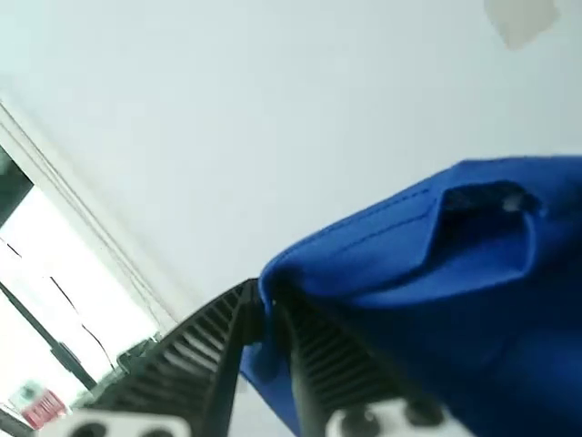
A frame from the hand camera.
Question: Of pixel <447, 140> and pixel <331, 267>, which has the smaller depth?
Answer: pixel <331, 267>

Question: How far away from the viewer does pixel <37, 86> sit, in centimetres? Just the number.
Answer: 62.3

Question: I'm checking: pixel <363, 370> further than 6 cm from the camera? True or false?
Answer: True

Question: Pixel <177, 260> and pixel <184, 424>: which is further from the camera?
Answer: pixel <177, 260>

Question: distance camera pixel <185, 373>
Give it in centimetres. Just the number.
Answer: 8.9

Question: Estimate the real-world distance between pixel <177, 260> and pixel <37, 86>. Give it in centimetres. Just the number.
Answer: 33.8

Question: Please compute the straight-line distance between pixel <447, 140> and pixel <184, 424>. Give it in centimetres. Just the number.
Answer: 54.1

